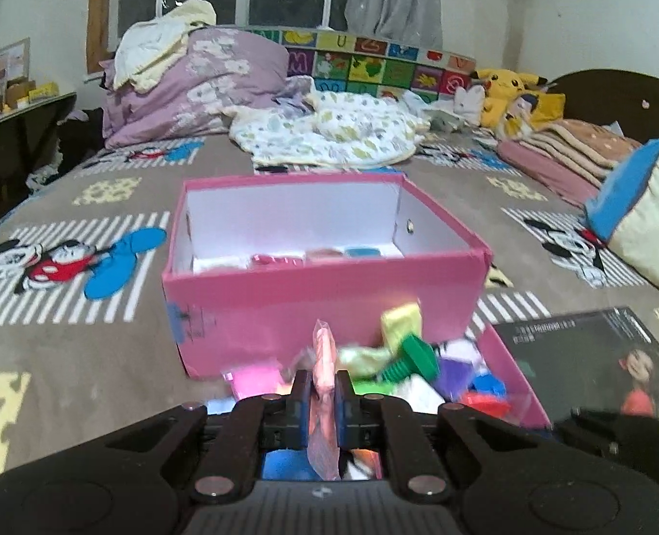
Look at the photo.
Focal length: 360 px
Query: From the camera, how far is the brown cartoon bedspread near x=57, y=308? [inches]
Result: 13.3 inches.
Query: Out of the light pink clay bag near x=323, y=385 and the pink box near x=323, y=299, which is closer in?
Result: The light pink clay bag.
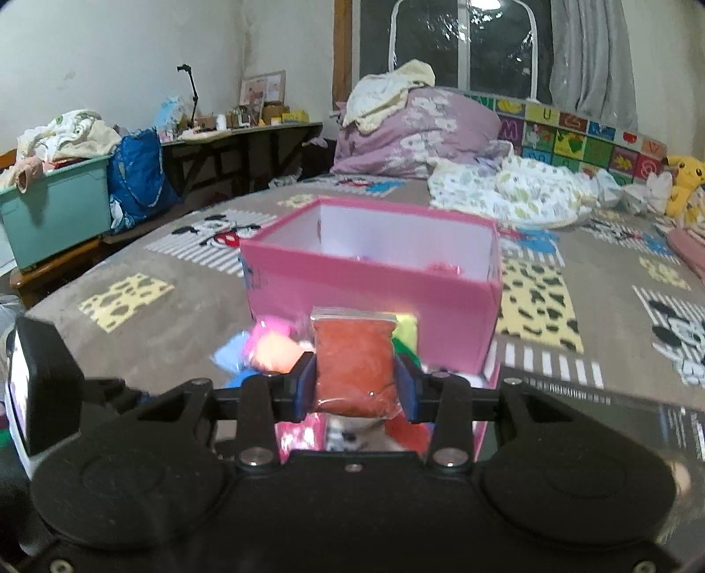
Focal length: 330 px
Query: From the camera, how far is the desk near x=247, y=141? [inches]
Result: 83.5 inches.
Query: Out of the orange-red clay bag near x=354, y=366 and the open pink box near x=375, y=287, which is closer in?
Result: The orange-red clay bag.
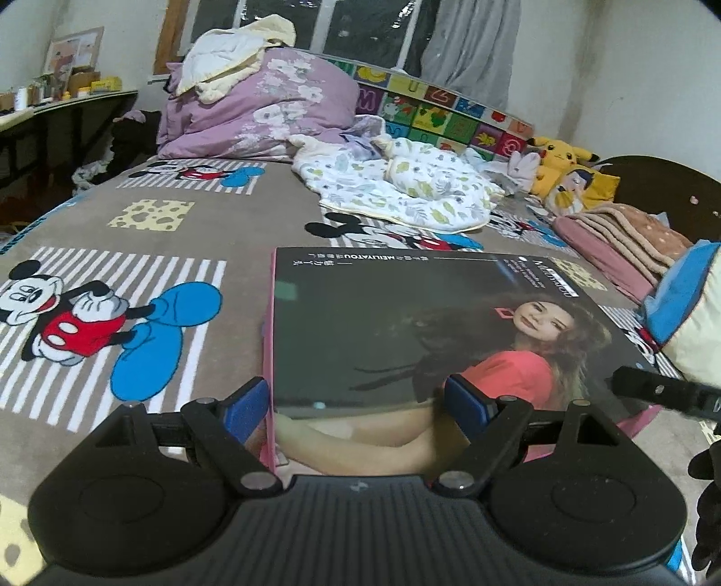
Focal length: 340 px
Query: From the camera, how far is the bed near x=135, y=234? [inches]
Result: 17.6 inches.
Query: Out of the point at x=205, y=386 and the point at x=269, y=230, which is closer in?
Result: The point at x=205, y=386.
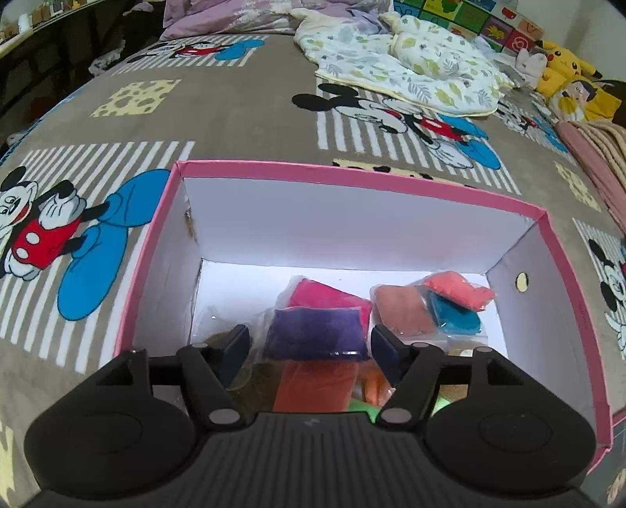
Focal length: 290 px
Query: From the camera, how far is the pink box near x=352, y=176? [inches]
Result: 6.5 inches.
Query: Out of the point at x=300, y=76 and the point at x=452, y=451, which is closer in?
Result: The point at x=452, y=451.
